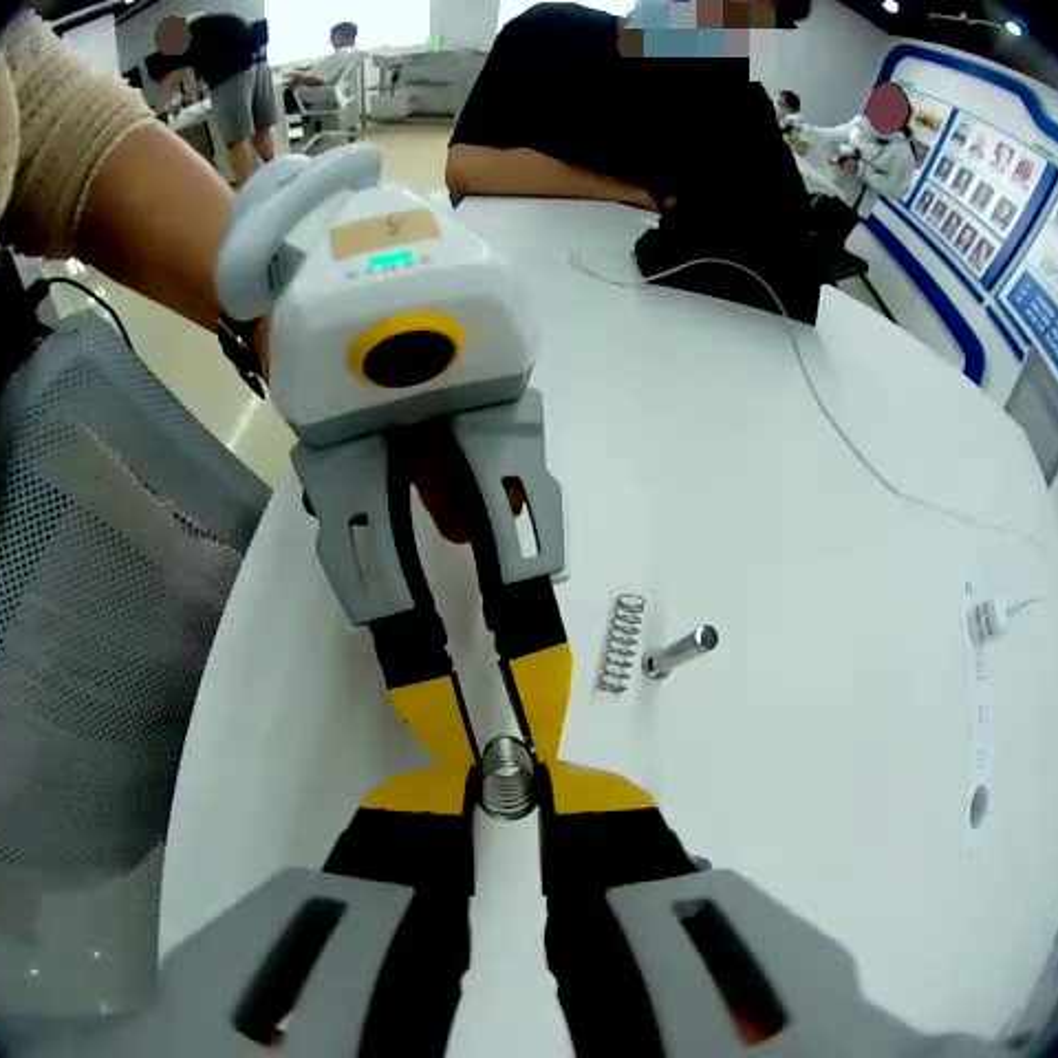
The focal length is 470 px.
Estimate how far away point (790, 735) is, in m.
0.22
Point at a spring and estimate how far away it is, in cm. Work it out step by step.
Position in the image: (620, 651)
Edges: (610, 693), (635, 592)
Size in pixels = √((635 − 610)² + (693 − 592)²) = 104 px
True size ≈ 5.5 cm
Distance from the camera = focal length × true size ÷ size in pixels = 470 × 5.5 ÷ 104 = 24.9 cm
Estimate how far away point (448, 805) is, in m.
0.08
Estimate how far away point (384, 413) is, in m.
0.13
